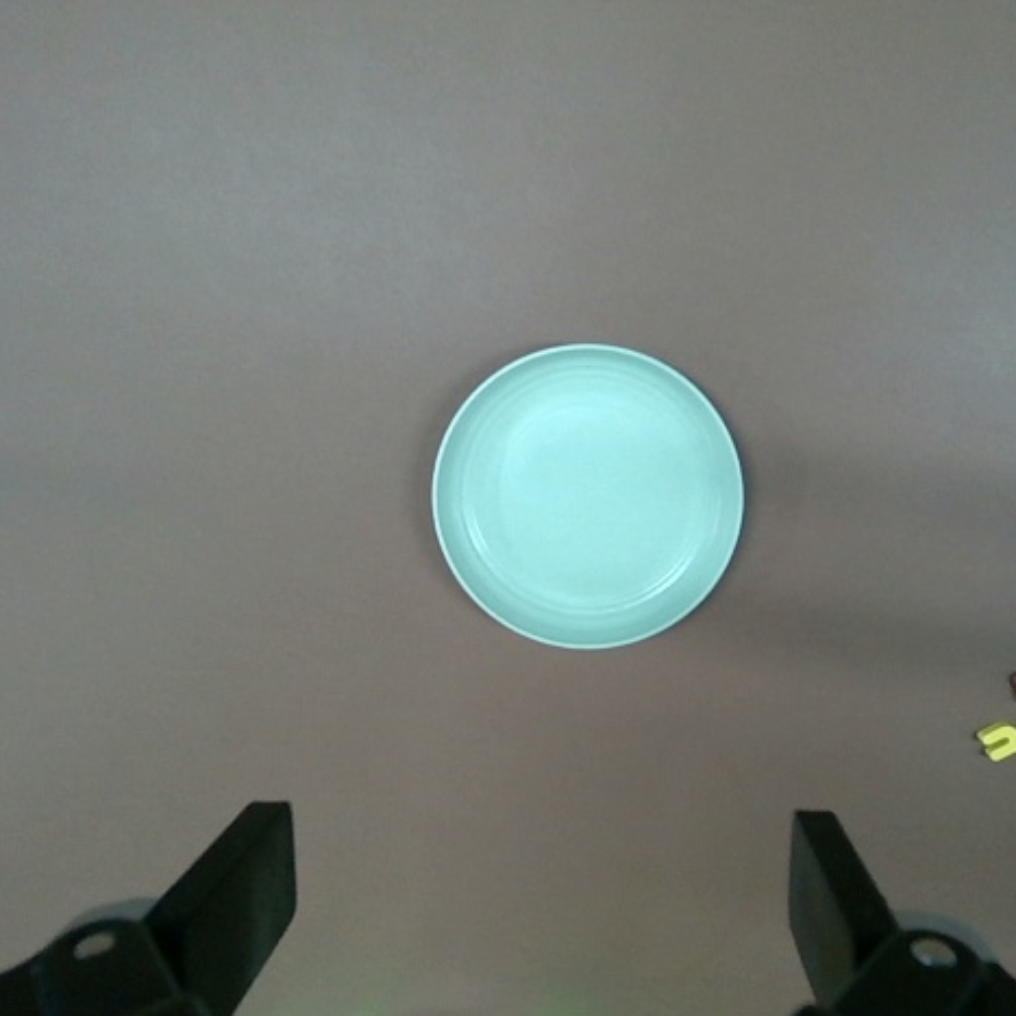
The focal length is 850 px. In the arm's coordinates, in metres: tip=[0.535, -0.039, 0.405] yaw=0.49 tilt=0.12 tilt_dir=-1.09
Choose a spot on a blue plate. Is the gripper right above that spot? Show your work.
Blue plate: at (588, 499)
Going straight down, the gripper lands at: (583, 500)
Error right in the picture ≈ 0.004 m
Error up in the picture ≈ 0.000 m
Picture right, in the arm's axes = (cos(yaw), sin(yaw)) = (cos(0.49), sin(0.49)) = (0.882, 0.471)
Picture up, in the arm's axes = (-sin(yaw), cos(yaw)) = (-0.471, 0.882)
Move = error right · picture right + error up · picture up = 0.004 · (0.882, 0.471) + 0.000 · (-0.471, 0.882) = (0.004, 0.002) m
Goal = tip + move = (0.535, -0.039) + (0.004, 0.002) = (0.539, -0.037) m
Distance to move = √(0.004² + 0.002²) = 0.004 m
Lined up (within 0.02 m)? 0.004 < 0.02, so yes
